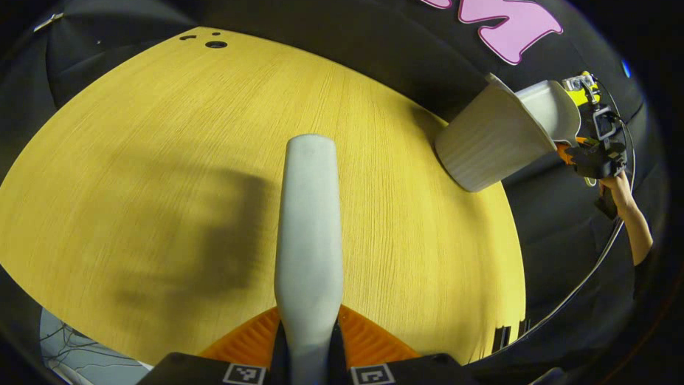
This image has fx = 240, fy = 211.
Not the pixel distance, the real one: how far is the point at (158,331) from the point at (460,239)? A rough figure will do. Write numbers in words.
Answer:
forty-seven centimetres
What's the z-distance of the point at (158,331) from the camera? A rough figure will do. Write numbers in words.
Answer:
twelve centimetres
In three-dimensional space, how far apart are the point at (344,377) and the point at (450,264)? A rough figure will do. Write numbers in words.
Answer:
thirty-four centimetres
What's the range from the camera to the point at (453,228)? A rough figure will do. Write numbers in words.
Answer:
forty centimetres
